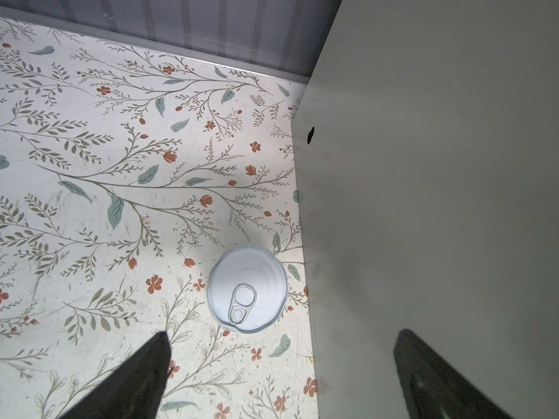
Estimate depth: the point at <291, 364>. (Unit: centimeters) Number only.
25.7
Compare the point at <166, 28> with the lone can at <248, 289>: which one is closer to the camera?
lone can at <248, 289>
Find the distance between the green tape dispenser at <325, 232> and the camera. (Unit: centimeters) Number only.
Can't see any green tape dispenser
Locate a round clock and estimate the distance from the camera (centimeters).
Round clock not visible
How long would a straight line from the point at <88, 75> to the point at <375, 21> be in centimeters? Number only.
36.6
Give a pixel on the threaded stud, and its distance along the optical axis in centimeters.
Not visible
